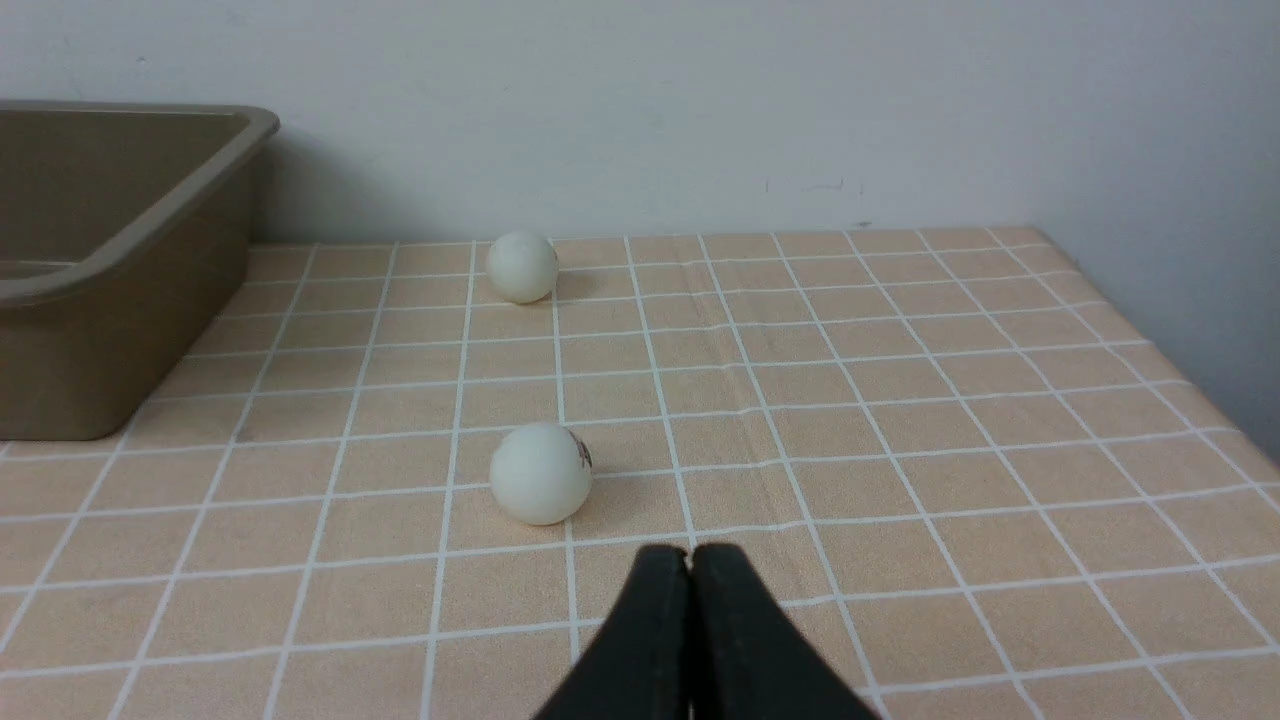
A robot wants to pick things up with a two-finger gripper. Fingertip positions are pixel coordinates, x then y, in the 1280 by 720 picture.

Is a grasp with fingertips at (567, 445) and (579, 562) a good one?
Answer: Yes

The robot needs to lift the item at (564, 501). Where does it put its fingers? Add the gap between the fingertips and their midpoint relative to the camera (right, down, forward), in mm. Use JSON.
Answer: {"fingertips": [[463, 481], [632, 506]], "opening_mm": 69, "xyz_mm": [-45, 46, 359]}

